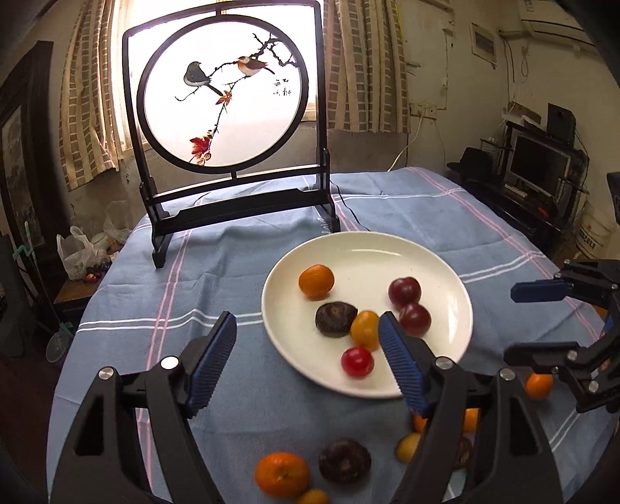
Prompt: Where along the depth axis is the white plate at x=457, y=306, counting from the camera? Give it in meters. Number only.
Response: 0.247

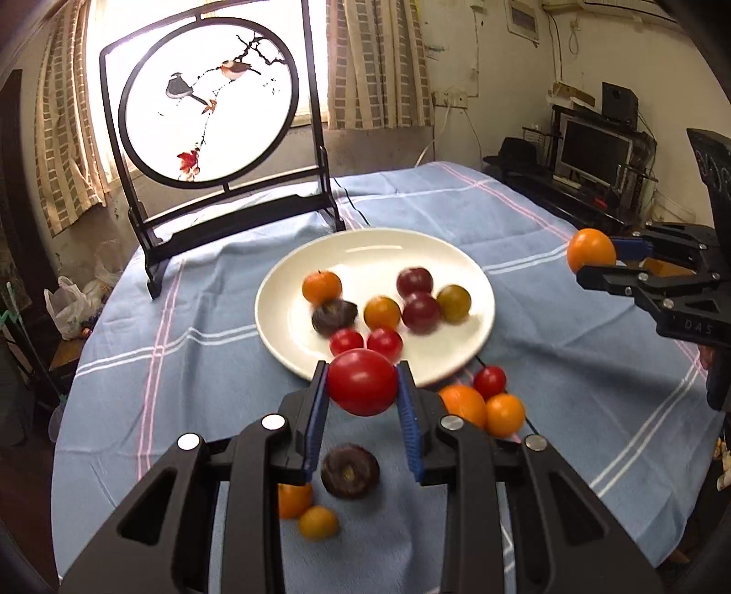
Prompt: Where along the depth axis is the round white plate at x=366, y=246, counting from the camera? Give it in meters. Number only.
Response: 0.383

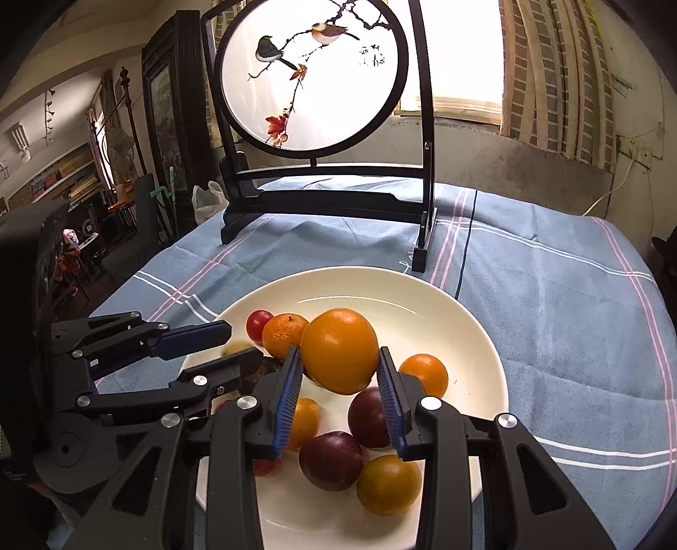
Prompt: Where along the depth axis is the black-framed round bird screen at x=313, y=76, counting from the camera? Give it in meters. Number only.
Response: 0.263

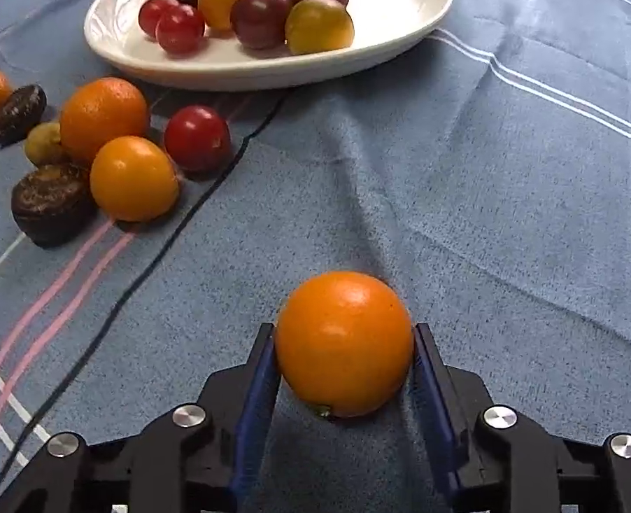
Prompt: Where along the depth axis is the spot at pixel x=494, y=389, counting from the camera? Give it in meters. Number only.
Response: 0.127

